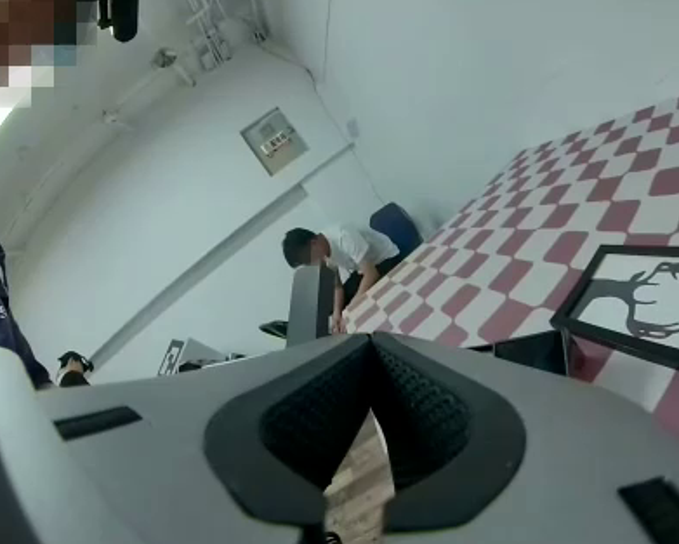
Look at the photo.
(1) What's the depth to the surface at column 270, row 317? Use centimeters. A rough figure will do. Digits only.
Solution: 269
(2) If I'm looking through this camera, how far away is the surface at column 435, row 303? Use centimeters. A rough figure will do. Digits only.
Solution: 56
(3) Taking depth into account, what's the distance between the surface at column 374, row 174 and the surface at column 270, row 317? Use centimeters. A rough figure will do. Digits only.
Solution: 178
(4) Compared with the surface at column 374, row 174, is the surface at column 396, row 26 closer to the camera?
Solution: Yes
